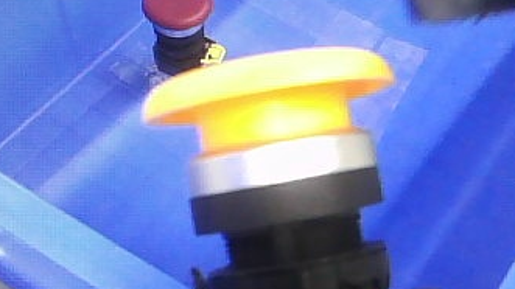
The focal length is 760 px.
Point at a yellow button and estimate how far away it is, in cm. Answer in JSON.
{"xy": [249, 101], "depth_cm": 10.7}
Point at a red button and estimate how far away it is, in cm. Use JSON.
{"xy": [178, 3], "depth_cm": 42.4}
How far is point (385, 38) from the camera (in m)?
0.516
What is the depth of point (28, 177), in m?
0.443
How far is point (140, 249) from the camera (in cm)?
42.0
